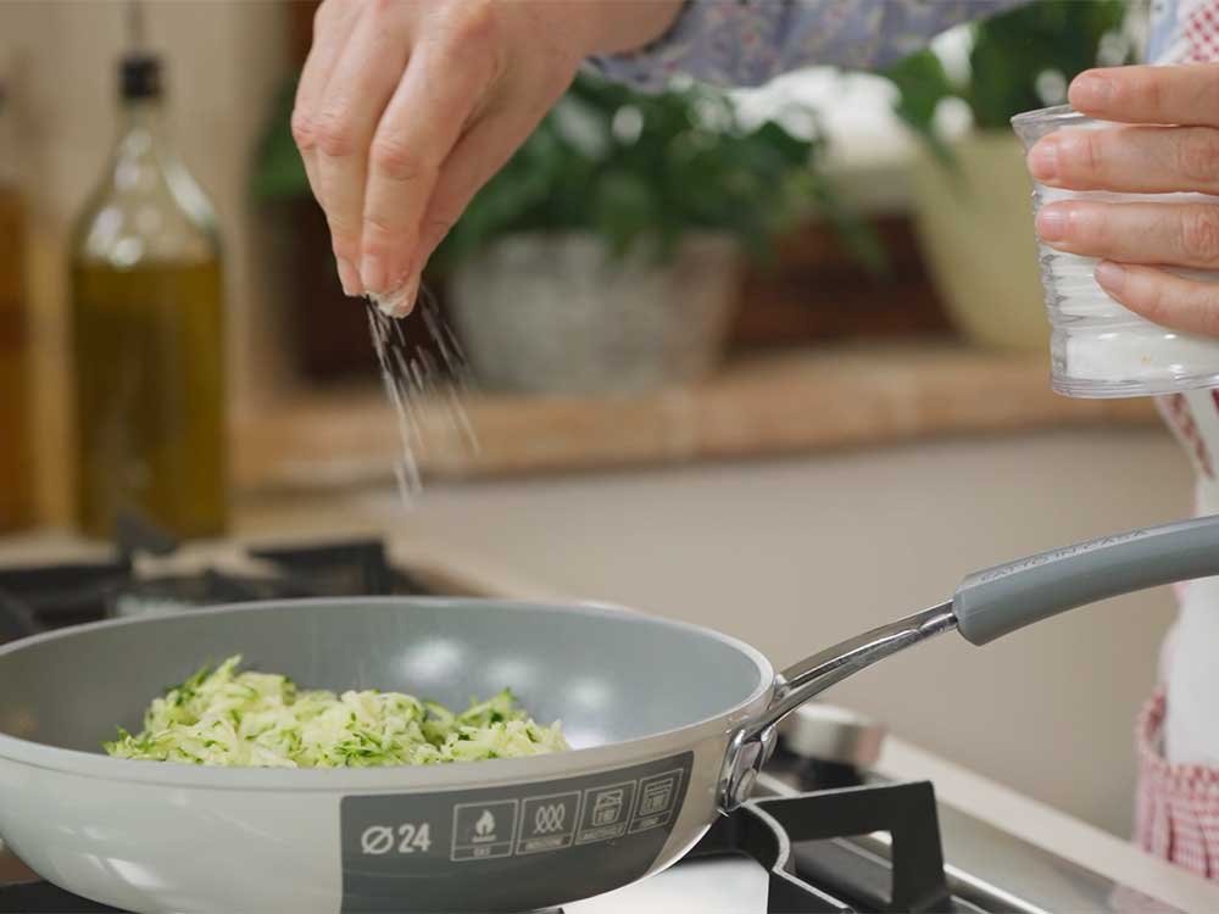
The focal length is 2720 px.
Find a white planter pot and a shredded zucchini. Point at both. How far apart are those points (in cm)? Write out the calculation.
White planter pot: pixel (594, 315), depth ≈ 163.5 cm
Shredded zucchini: pixel (322, 725), depth ≈ 95.8 cm
Gap across the image ≈ 20.2 cm
Depth gap = 163.5 − 95.8 = 67.7 cm
Total distance = √(gap across the image² + depth gap²) = √(20.2² + 67.7²) = 70.6 cm
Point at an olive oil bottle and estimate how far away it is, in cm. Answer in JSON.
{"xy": [149, 333], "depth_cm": 143.2}
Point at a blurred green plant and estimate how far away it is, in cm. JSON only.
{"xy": [634, 176], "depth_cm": 163.1}
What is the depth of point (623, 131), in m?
1.661
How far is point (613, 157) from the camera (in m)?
1.645
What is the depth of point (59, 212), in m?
1.534
